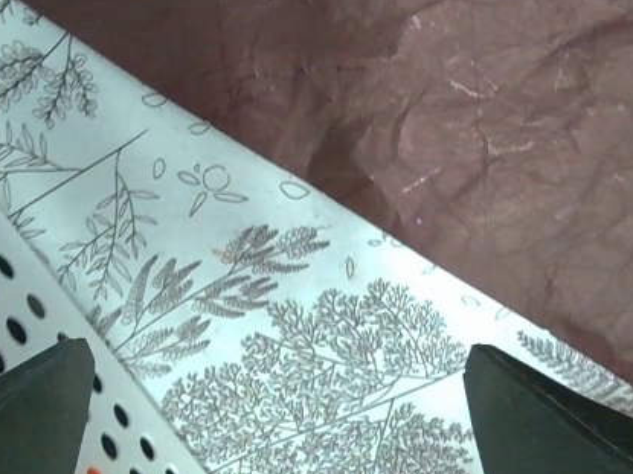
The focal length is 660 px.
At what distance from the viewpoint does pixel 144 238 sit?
0.21m

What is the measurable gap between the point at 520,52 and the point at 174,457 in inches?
6.75

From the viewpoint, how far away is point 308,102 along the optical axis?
0.637ft

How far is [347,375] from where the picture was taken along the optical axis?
229 mm

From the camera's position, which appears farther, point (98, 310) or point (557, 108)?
point (98, 310)

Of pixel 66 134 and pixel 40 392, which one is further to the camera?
pixel 66 134

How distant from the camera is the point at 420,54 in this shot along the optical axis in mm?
190

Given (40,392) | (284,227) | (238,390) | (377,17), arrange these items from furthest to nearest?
(238,390)
(284,227)
(377,17)
(40,392)

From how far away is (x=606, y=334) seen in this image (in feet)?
0.73

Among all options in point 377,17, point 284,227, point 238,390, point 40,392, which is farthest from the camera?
point 238,390

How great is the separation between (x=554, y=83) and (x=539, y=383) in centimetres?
10.9

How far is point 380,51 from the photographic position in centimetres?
18.9

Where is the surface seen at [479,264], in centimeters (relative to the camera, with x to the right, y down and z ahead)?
(5.2, 0.9, 21.4)

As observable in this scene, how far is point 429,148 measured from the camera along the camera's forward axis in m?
0.20

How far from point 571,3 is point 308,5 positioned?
0.07m

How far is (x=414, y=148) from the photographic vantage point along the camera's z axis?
0.20m

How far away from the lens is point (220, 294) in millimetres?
217

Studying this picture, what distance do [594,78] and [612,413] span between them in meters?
0.12

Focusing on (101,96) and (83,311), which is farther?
(83,311)

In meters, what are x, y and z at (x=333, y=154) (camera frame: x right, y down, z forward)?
(0.005, -0.025, 0.200)

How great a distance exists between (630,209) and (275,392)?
132 millimetres

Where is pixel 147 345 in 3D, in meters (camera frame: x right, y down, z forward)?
(-0.059, 0.038, 0.223)

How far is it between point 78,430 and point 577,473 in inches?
3.87
